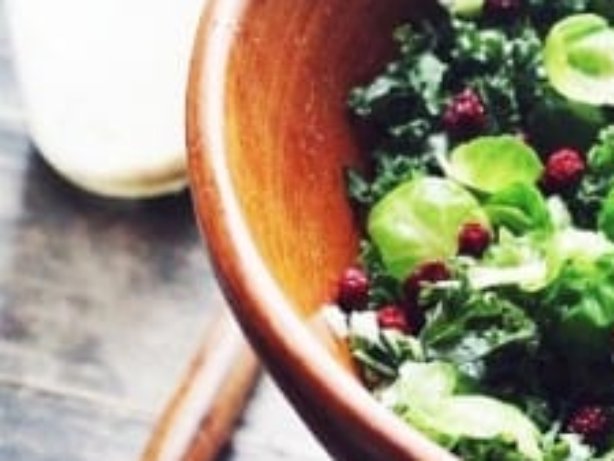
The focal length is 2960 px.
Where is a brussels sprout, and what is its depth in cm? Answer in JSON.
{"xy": [457, 410], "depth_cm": 67.3}
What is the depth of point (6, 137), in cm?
87.8
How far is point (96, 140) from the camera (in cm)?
84.8
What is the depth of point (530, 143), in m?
0.77
